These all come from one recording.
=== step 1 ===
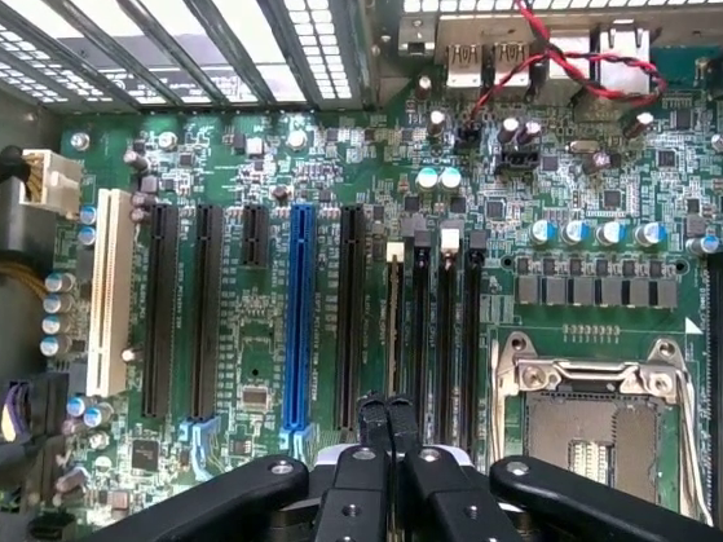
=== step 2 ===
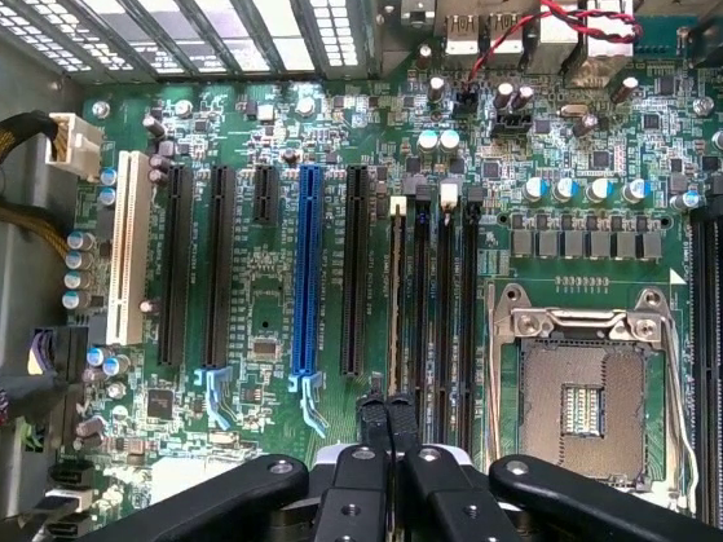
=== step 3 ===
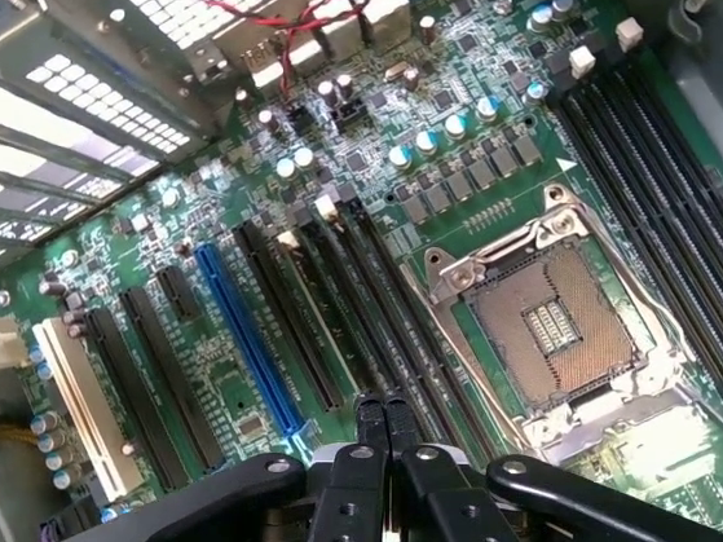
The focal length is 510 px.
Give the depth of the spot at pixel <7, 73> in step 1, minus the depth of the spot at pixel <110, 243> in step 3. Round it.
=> -5cm
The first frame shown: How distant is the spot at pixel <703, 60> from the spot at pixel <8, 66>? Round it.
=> 26cm
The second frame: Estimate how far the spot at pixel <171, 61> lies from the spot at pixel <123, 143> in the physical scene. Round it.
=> 5cm
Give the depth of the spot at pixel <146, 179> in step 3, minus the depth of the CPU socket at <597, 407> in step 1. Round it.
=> 4cm
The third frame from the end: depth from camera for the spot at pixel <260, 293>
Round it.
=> 22cm
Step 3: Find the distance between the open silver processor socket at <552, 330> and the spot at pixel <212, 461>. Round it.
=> 15cm
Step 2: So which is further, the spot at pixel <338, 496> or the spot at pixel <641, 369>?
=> the spot at pixel <641, 369>
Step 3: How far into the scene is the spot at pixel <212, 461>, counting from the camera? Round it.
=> 22cm
